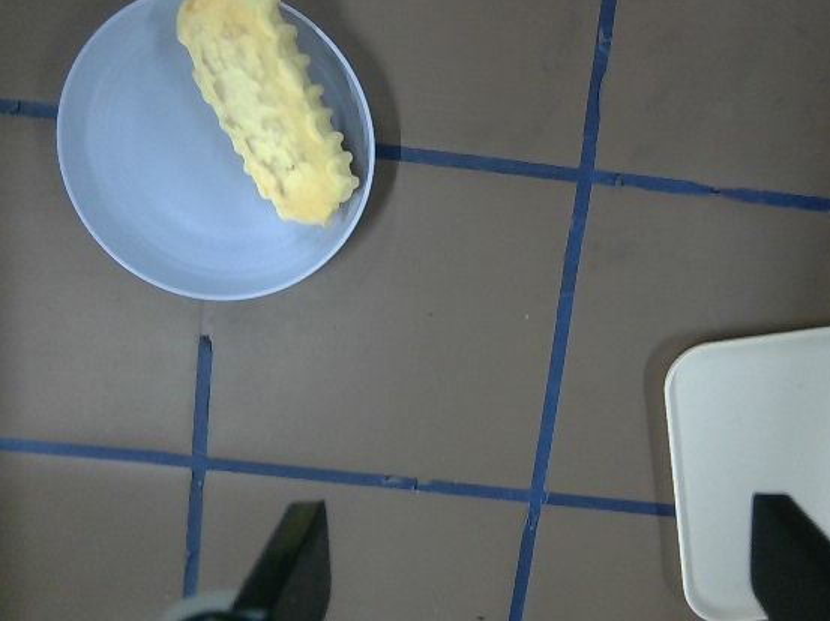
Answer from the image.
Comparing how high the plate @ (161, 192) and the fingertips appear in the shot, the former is higher.
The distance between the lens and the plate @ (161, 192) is 46.5 cm.
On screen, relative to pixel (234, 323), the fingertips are lower.
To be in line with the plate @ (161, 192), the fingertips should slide 22.7 cm left.
